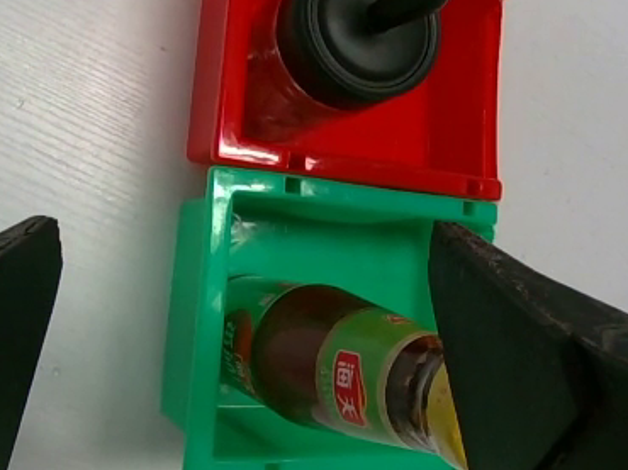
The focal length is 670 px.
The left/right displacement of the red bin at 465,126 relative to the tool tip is 0.114m right.
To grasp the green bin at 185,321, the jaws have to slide left.
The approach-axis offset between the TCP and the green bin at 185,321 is 0.043m.
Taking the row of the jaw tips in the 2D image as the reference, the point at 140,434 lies below it.
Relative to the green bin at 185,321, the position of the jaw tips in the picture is higher.
